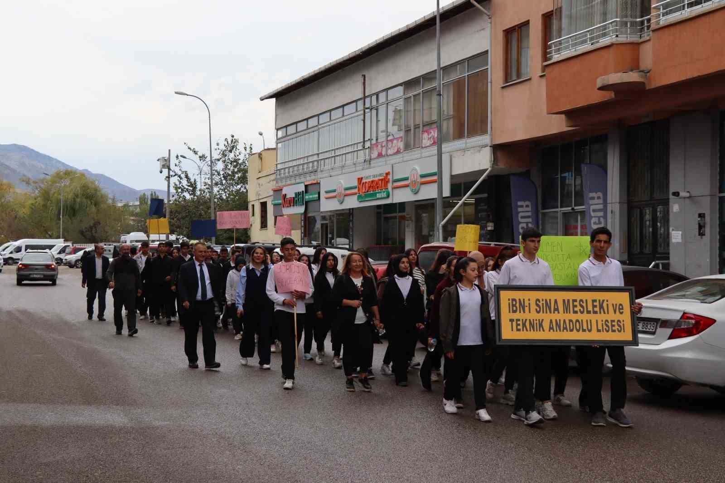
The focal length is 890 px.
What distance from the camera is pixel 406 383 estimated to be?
11383 mm

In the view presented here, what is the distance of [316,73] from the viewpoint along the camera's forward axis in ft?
132

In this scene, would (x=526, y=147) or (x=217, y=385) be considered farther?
(x=526, y=147)

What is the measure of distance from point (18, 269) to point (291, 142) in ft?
47.7

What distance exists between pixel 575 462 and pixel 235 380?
5792 mm

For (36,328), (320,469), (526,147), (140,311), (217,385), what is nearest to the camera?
(320,469)

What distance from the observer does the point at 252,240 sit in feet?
182

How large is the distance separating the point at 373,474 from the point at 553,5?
1963 cm

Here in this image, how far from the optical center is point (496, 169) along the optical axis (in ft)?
90.0

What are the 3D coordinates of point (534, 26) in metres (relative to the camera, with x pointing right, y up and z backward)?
(4.83, 6.04, -25.05)

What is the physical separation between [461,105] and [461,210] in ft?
13.0

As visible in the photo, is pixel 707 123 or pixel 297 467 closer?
pixel 297 467

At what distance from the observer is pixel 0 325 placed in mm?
19766

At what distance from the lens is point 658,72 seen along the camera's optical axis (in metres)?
18.9

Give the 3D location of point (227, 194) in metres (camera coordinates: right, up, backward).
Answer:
(-10.66, 3.73, -70.12)

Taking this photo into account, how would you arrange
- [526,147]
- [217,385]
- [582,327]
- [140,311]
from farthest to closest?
[526,147]
[140,311]
[217,385]
[582,327]

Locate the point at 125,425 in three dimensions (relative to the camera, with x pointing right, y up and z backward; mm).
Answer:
(-2264, -1757, -8508)

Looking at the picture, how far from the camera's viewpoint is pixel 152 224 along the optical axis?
49.6 metres

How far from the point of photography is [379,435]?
8.13 meters

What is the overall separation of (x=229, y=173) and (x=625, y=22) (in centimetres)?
5392

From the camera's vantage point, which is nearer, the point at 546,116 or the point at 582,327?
the point at 582,327

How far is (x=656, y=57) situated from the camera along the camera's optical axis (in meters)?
18.9

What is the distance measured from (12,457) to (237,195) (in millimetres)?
64533
